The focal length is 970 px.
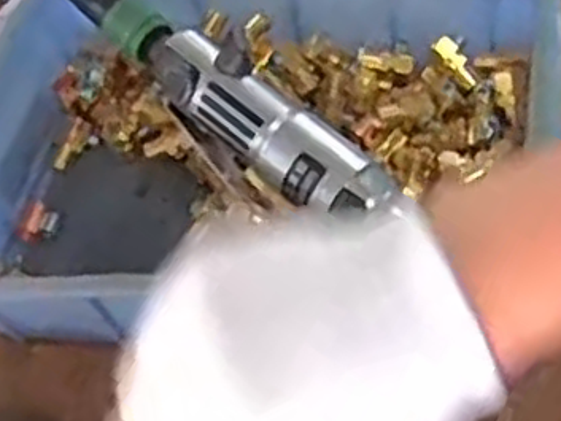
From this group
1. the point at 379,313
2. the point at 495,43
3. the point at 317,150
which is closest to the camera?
the point at 379,313

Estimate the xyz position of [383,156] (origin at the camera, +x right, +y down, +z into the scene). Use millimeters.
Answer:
(55, -29, 517)

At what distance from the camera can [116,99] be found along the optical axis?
0.57 m

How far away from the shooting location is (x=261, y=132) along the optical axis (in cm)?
47.9

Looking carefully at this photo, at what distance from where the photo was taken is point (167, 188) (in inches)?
21.28

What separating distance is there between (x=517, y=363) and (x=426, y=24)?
0.26 meters

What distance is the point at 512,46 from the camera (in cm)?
51.9

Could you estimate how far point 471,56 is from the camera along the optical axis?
52.8cm

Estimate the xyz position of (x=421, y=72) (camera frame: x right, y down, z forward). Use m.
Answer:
(0.079, -0.078, 0.536)

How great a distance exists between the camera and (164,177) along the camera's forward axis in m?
0.54

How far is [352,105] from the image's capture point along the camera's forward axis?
1.718 feet

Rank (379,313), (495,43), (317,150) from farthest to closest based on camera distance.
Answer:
(495,43)
(317,150)
(379,313)

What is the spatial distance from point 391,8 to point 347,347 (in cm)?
27.7

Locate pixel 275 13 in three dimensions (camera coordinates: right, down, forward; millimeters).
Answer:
(-3, -111, 545)

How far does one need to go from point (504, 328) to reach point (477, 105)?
22.2 centimetres

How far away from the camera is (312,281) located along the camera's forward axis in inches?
12.33

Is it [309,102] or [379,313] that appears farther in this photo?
[309,102]

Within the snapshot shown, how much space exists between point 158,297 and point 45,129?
0.853ft

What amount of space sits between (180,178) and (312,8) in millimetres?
119

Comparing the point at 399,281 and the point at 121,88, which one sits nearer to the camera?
the point at 399,281

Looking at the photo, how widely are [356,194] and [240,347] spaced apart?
0.561 ft

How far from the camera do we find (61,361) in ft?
1.64

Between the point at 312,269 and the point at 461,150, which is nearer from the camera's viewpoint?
the point at 312,269
